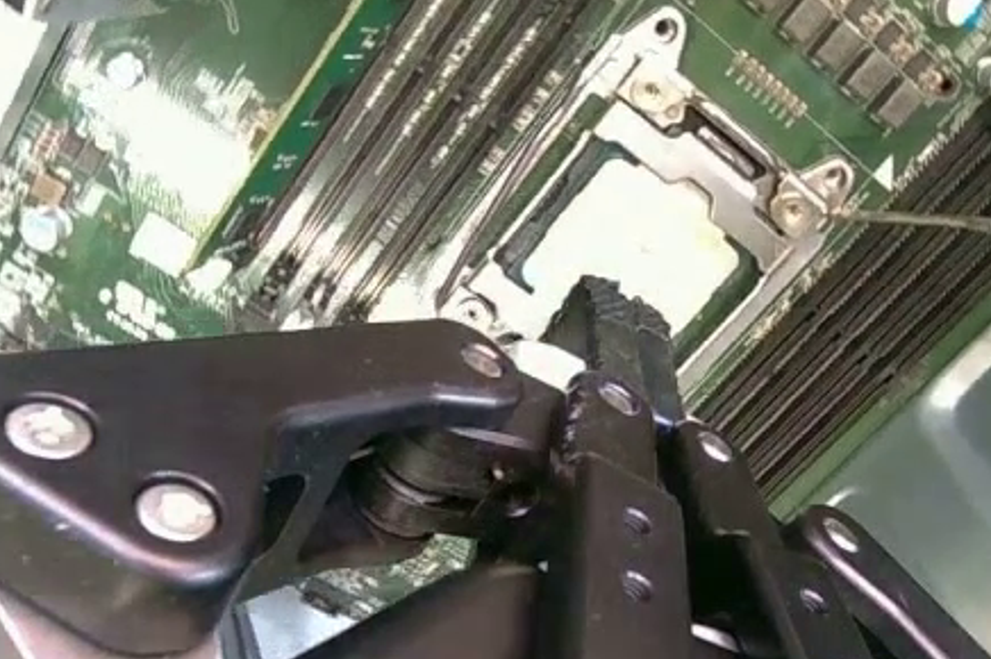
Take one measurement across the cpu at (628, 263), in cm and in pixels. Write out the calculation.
True size ≈ 4.3 cm
Opposite edges: (570, 206), (688, 323)
Size in the image = sqrt((688 - 570)^2 + (323 - 206)^2) = 166 px
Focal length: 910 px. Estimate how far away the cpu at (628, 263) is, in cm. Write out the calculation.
Distance from the camera = focal length * true size / size in the image = 910 * 4.3 / 166 = 23.6 cm
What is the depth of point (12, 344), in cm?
23.7
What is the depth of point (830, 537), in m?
0.118
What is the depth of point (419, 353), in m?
0.107
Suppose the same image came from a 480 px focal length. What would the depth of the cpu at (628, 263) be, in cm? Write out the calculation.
Distance from the camera = focal length * true size / size in the image = 480 * 4.3 / 166 = 12.4 cm
